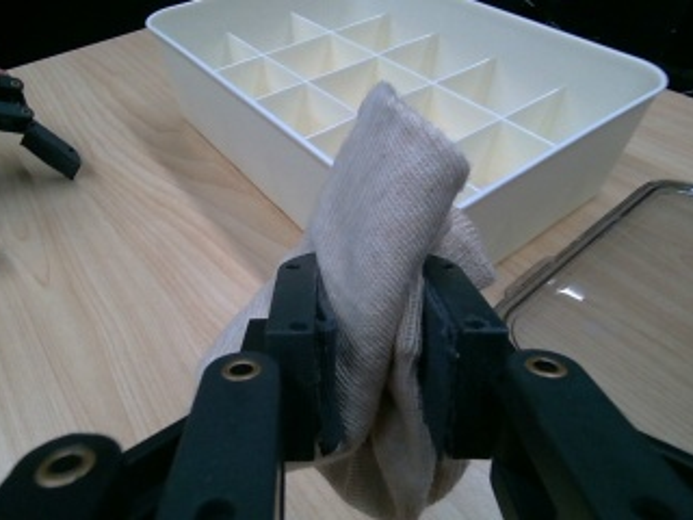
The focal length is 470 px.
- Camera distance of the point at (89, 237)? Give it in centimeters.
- Around 28.9 centimeters.
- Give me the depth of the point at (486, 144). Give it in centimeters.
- It's about 29.1 centimeters away.
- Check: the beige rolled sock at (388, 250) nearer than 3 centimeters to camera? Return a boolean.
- False
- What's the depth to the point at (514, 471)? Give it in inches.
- Estimated at 2.7 inches.
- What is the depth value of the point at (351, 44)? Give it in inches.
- About 14.2 inches.
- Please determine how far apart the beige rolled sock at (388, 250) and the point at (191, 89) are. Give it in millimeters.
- They're about 281 millimeters apart.
